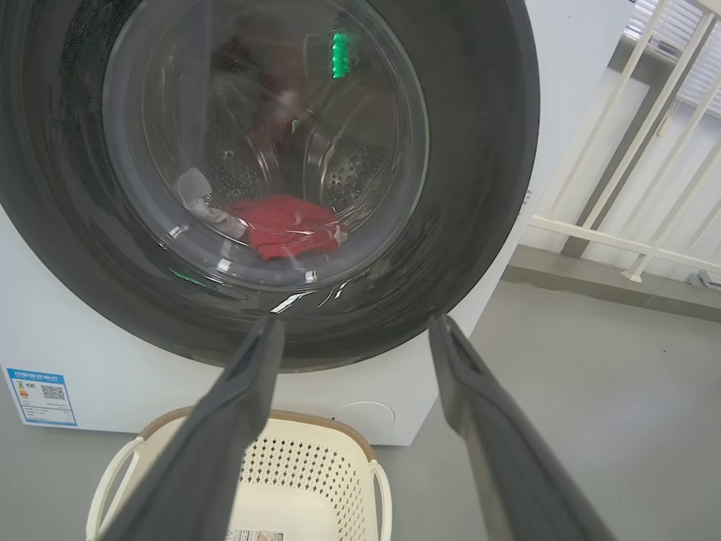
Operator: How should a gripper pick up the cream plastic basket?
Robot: Grasp it by a handle or the rim and lift it slowly, keeping it level.
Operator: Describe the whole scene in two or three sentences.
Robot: A white front-loading washing machine with a large dark round door stands on a grey floor, with a few clothes visible through the glass. A cream plastic basket with a brown rim sits in front of it, and a white railing is off to the right. The two grey jaws of a gripper reach in from the bottom of the view.
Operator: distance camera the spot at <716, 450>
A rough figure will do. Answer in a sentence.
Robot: The spot at <716, 450> sits about 0.90m away.
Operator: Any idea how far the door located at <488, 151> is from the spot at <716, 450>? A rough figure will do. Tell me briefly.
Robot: Best guess: 1.18m.
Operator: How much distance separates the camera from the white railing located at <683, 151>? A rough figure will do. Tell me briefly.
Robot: 1.30m from the camera.
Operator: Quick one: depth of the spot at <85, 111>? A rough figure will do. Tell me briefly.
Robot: Somewhere near 0.31m.
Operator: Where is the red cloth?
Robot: Inside the washing machine drum
